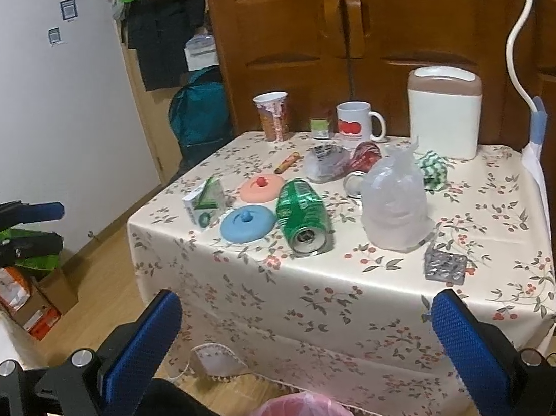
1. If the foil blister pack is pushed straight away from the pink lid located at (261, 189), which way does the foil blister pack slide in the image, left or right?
Right
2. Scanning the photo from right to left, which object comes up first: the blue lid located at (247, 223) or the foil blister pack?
The foil blister pack
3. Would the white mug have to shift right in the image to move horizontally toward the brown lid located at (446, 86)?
Yes
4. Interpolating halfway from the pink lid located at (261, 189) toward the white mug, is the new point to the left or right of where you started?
Right
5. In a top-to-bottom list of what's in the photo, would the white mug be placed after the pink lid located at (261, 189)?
No
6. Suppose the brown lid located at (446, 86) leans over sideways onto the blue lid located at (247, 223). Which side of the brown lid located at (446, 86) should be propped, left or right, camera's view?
Left
